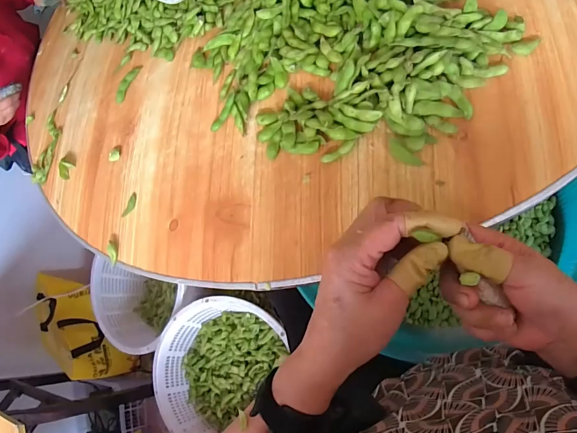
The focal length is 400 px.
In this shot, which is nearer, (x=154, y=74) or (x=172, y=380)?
(x=154, y=74)

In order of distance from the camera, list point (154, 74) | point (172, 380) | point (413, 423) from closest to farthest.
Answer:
1. point (413, 423)
2. point (154, 74)
3. point (172, 380)

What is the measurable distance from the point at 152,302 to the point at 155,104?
926mm

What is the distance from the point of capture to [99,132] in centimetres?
52.3

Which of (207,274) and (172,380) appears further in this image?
(172,380)

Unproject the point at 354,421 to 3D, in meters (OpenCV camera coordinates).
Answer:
(0.046, 0.154, 0.272)

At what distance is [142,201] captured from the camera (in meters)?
0.454

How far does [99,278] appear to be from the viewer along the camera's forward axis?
1.172 metres

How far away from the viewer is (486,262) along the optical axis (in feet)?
0.793

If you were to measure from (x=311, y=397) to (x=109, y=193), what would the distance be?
1.205 feet

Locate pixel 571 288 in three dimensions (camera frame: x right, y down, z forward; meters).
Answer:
(0.196, 0.047, 0.225)

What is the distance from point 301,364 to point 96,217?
359mm

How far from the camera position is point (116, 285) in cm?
122.1

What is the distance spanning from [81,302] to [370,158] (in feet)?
3.715

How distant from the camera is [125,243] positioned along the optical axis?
0.449 metres

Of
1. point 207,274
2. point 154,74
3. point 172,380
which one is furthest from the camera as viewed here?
point 172,380

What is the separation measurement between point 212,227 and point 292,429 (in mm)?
214

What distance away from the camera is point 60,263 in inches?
48.16

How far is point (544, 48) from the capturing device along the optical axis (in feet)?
1.019

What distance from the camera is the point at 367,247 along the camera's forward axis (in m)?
0.248

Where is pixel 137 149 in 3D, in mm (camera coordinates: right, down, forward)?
(-192, -86, 479)

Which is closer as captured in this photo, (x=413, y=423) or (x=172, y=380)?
(x=413, y=423)

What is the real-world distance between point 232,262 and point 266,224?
50 millimetres
